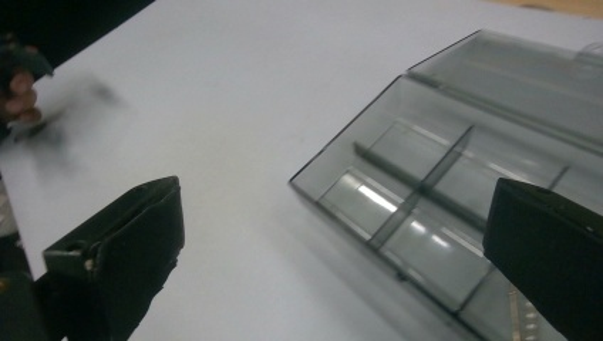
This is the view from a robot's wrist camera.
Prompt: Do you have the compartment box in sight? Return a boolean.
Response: True

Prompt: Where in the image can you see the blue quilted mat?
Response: No blue quilted mat in this image

